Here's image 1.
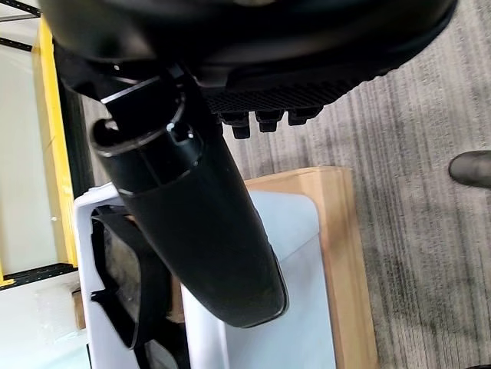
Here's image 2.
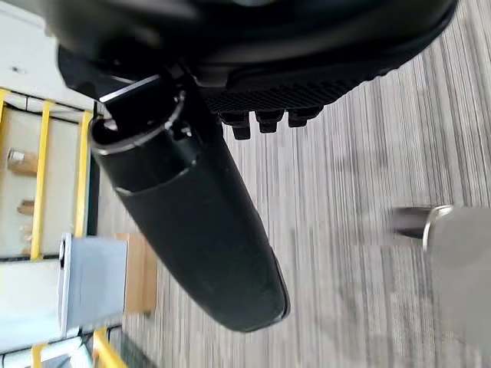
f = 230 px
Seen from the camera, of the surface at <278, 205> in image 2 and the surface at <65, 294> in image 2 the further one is the surface at <65, 294> in image 2.
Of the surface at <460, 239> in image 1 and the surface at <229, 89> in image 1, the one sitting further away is the surface at <460, 239> in image 1.
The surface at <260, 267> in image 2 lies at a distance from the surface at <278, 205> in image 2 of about 0.745 meters.
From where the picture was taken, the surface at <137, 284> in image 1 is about 0.276 meters away.
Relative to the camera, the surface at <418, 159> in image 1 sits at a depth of 0.458 meters.
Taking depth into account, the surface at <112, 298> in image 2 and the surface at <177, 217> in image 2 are 1.588 meters apart.
